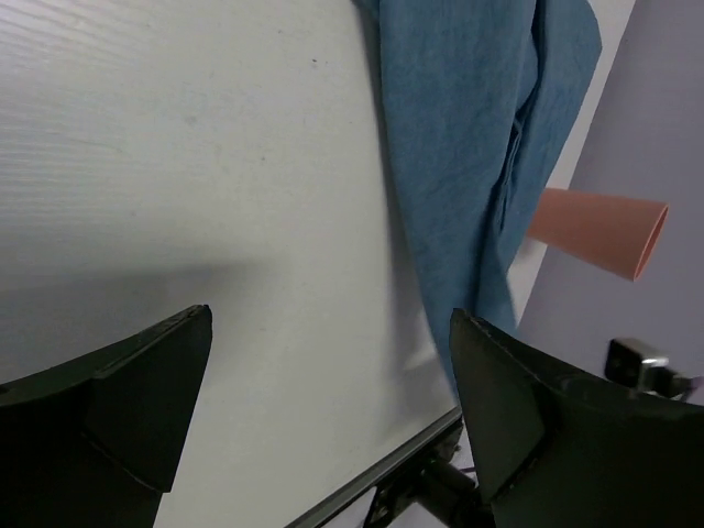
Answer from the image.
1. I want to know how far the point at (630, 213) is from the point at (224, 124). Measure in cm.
about 42.8 cm
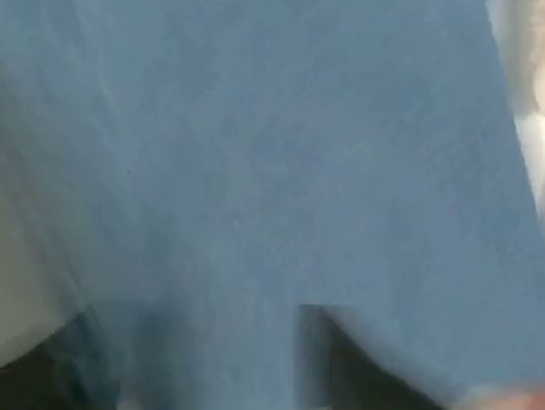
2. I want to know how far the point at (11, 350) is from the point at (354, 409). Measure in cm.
about 15.2 cm
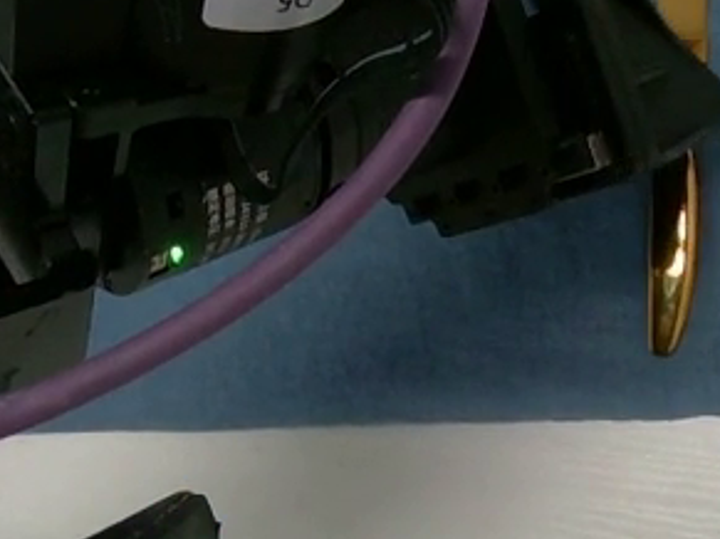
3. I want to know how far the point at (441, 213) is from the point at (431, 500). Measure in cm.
about 13.4 cm
